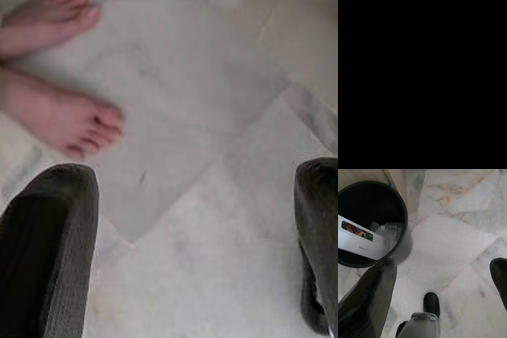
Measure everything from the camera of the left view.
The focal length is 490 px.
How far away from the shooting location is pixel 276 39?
2.099ft

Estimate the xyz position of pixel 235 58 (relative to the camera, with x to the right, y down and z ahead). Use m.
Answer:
(0.091, -0.153, 0.653)

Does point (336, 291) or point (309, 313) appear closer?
point (336, 291)

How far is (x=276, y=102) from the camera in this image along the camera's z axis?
25.23 inches

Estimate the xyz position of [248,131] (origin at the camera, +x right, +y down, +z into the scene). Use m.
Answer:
(0.107, -0.052, 0.649)

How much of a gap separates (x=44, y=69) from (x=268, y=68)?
32.7 centimetres

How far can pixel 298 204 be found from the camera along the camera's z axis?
10.5 cm

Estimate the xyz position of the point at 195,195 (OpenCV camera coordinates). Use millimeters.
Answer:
(36, 36, 659)

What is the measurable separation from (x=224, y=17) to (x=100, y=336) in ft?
1.561

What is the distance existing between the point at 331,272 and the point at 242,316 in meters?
0.583

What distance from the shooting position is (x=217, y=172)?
0.655m

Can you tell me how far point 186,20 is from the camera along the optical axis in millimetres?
669

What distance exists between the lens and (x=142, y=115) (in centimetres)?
67.9

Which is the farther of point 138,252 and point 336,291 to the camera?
point 138,252

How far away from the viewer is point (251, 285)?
63.9 centimetres

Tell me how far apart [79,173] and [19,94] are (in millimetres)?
605

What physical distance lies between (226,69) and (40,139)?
285mm

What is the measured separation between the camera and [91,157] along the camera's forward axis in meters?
0.693

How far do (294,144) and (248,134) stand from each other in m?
0.061

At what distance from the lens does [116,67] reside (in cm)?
69.0
